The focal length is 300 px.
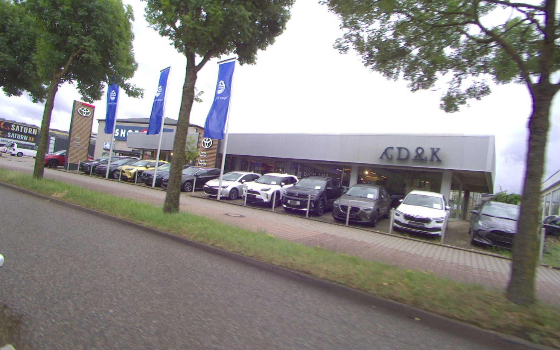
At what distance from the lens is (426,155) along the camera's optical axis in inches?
551

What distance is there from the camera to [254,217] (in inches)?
421

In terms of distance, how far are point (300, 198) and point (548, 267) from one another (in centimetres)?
814

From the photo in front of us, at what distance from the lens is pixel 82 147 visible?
25.1m

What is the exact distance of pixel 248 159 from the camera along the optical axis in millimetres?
26229

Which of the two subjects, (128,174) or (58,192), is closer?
(58,192)

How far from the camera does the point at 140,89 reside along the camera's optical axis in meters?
12.8

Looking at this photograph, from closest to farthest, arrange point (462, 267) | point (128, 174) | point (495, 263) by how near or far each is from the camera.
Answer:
point (462, 267), point (495, 263), point (128, 174)

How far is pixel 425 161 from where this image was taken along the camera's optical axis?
1400 centimetres

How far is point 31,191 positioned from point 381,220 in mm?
13482

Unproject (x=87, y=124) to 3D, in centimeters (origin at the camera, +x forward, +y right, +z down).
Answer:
(2532, -1640, -409)

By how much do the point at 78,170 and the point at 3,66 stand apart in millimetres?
9162

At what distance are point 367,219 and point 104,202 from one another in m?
8.87

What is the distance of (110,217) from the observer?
7389mm

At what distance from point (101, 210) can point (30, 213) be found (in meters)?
1.44

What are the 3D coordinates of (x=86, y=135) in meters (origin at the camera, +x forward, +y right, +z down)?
(25.31, -16.54, -3.27)

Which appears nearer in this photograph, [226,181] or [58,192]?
[58,192]

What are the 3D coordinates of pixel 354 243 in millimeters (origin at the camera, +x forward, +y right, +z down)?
(7966, 2037, 1802)

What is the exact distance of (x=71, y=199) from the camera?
8806 millimetres

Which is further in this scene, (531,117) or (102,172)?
(102,172)

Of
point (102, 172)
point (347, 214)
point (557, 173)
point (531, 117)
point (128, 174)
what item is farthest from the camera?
point (557, 173)

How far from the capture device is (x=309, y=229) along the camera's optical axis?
938 centimetres

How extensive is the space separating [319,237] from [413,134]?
924 centimetres
